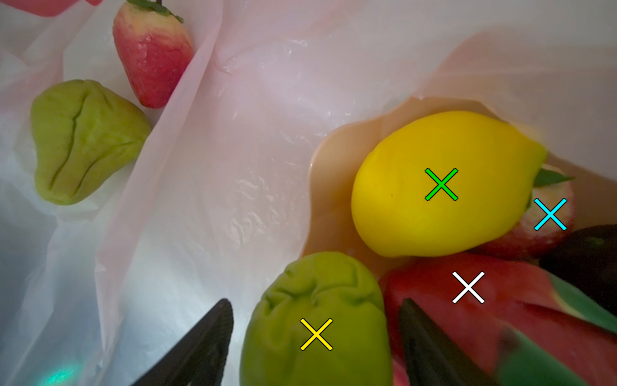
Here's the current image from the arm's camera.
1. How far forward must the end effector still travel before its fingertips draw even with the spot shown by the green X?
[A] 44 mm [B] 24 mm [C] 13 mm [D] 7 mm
[B]
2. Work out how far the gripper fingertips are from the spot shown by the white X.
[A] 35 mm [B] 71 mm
[B]
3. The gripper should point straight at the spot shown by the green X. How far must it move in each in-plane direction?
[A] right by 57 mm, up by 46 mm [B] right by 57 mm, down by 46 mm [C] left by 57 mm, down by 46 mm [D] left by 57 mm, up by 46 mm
[A]
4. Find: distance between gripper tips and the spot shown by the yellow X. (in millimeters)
21 mm
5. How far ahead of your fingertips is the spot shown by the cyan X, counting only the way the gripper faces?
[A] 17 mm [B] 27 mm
[B]
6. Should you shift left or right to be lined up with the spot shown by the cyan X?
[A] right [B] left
[A]
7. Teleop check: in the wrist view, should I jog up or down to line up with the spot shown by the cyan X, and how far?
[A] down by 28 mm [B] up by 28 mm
[B]
